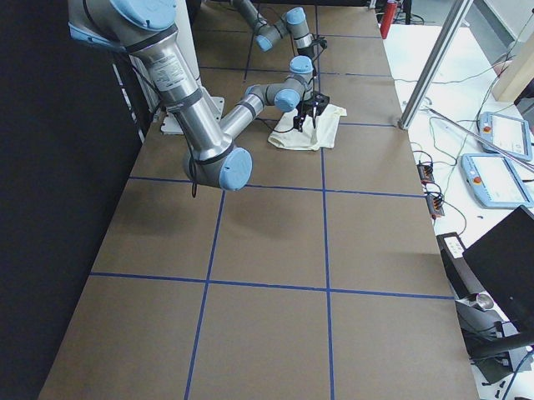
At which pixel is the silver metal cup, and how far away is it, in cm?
(484, 300), 106.5 cm
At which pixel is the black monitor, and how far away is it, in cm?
(503, 258), 86.4 cm
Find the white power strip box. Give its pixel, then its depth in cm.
(455, 247), 113.1 cm
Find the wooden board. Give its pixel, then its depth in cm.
(517, 74), 158.9 cm
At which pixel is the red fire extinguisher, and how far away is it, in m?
(390, 12), 1.965 m
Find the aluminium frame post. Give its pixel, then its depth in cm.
(431, 62), 116.6 cm
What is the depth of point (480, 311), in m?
1.03
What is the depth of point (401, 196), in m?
1.22
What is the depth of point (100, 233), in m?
1.15
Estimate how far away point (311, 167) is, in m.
1.31
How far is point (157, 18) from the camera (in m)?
0.57
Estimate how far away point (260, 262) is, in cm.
105.8
